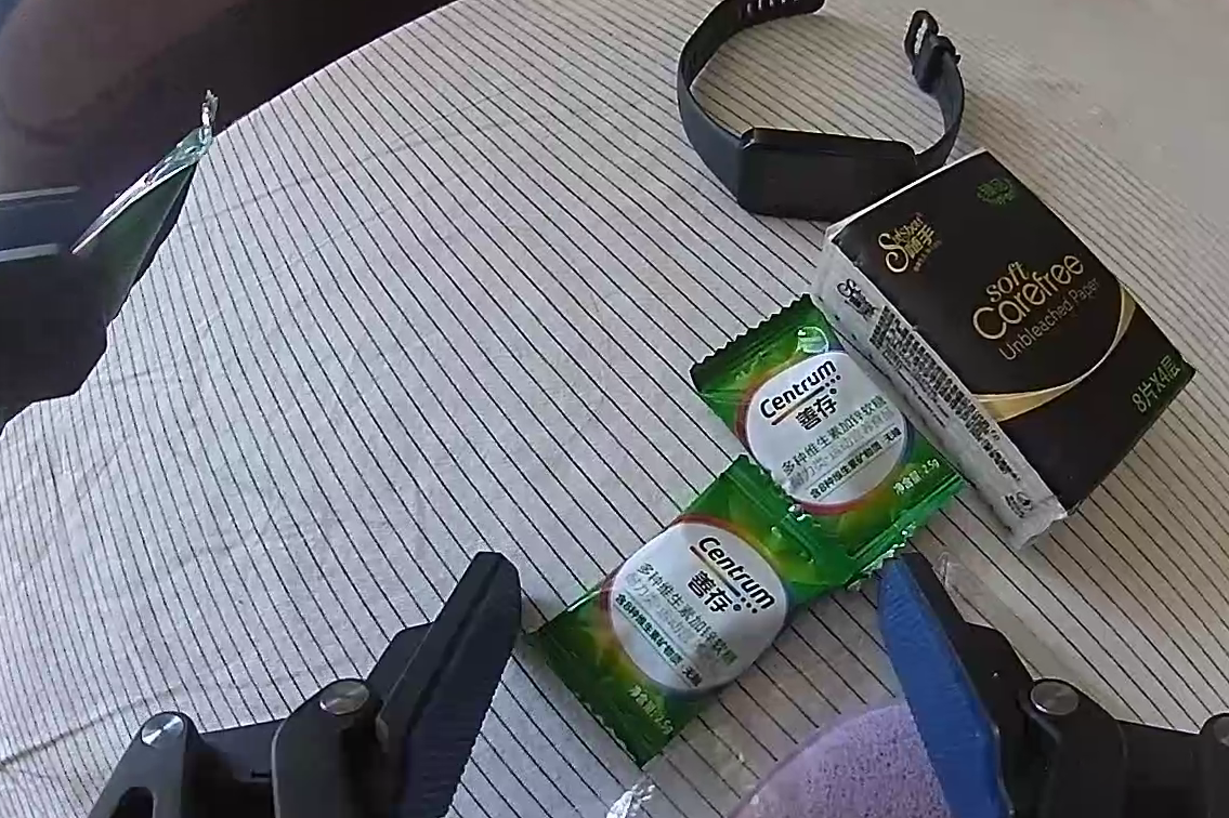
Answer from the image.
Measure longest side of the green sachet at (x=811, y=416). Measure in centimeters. 5.3
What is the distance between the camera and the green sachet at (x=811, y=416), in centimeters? 13.1
